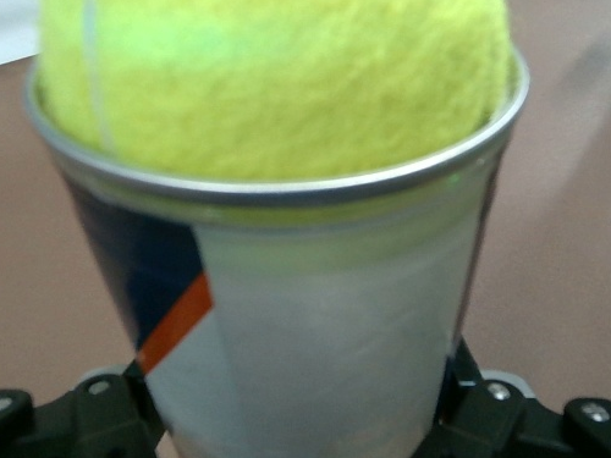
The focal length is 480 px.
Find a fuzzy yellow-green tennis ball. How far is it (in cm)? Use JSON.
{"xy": [258, 27], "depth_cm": 6.3}
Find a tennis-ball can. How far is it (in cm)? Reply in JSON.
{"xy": [293, 312], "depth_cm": 7.8}
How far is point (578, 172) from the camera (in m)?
0.403
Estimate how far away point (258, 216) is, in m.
0.067
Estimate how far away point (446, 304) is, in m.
0.096
